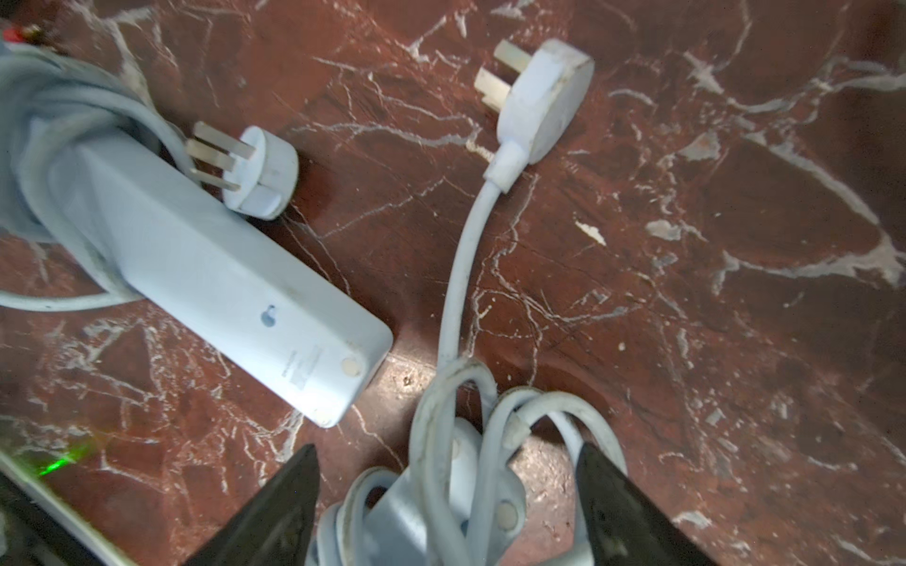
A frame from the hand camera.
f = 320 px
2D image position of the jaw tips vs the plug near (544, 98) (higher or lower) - Lower.
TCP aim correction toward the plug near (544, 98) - Right: 3.1 centimetres, up: 9.1 centimetres.
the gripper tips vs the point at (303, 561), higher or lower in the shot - Higher.
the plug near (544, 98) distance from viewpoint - 10.4 centimetres.
